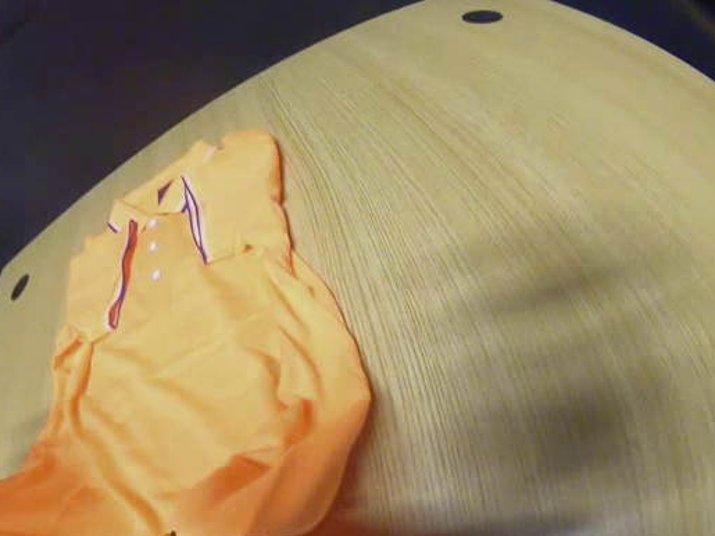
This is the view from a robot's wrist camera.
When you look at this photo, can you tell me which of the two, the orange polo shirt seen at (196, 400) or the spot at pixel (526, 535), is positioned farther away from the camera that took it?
the orange polo shirt seen at (196, 400)

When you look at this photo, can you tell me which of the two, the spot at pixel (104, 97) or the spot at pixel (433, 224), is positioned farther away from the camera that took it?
the spot at pixel (104, 97)

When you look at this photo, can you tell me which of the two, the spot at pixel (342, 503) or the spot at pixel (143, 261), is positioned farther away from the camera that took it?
the spot at pixel (143, 261)

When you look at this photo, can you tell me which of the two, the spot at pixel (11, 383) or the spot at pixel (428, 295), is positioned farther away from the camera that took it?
the spot at pixel (11, 383)

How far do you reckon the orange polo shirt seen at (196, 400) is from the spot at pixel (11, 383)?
0.356 meters

